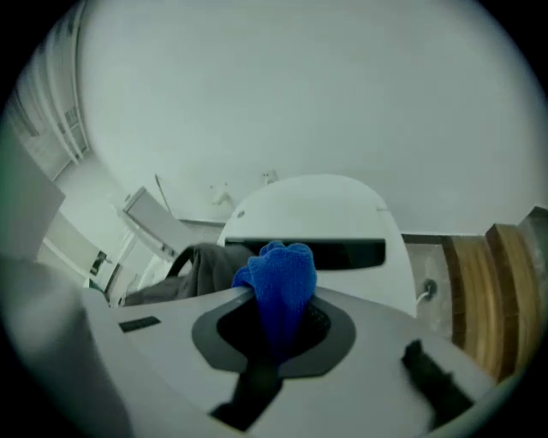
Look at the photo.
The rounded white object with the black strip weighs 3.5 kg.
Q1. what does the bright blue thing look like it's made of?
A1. It looks like soft, fuzzy fabric.

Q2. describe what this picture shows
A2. A fisheye view of a room with a bright blue cloth at the gripper, a rounded white object with a black strip behind it, dark grey fabric to the left and a brown striped item to the right.

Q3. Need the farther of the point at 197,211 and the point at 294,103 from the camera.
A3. point at 197,211

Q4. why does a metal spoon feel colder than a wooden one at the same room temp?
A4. Metal conducts heat away from your hand faster than wood does.

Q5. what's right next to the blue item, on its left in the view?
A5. a dark grey fabric item

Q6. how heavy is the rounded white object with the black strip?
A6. 3.5 kg

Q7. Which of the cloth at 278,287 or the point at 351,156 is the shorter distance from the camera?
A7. cloth at 278,287

